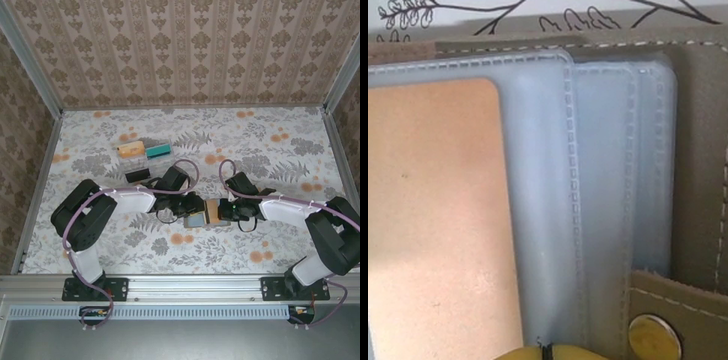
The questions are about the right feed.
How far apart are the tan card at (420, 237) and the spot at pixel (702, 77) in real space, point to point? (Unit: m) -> 0.059 m
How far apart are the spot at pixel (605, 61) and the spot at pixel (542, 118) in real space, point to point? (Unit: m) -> 0.014 m
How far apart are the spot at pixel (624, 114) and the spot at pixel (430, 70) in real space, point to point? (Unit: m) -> 0.036 m
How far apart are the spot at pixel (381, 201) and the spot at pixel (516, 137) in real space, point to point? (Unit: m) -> 0.032 m
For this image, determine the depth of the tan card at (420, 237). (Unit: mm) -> 92 mm
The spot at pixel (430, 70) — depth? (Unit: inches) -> 3.4 in
